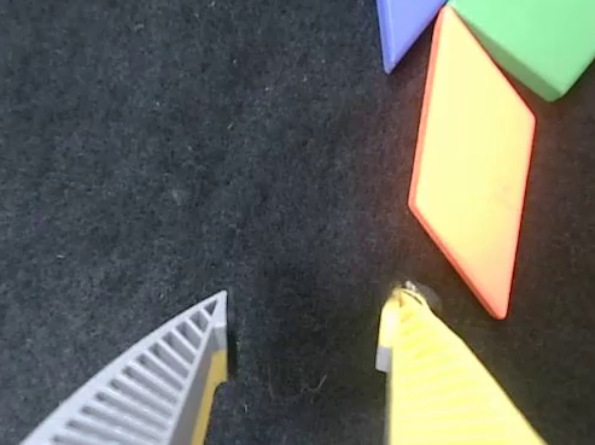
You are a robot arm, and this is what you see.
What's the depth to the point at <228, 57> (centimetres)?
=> 13.8 centimetres
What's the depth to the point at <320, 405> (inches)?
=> 5.4 inches
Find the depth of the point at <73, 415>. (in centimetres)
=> 8.8 centimetres
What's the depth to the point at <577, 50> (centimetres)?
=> 13.3 centimetres
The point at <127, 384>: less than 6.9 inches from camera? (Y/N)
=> Y
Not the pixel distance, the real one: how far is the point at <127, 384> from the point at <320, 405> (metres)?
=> 0.057 metres
